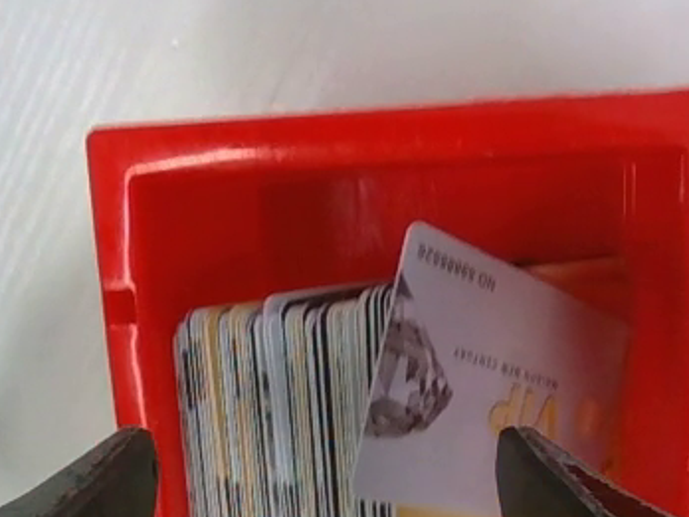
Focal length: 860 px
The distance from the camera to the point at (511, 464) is 134mm.
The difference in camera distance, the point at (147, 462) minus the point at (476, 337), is -41mm.
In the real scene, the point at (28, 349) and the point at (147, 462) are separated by 138mm, point to point.
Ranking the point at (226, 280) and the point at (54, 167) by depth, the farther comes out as the point at (54, 167).
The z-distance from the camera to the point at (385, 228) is 228mm.
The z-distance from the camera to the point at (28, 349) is 258mm.
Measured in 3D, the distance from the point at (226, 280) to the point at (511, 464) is 91mm.
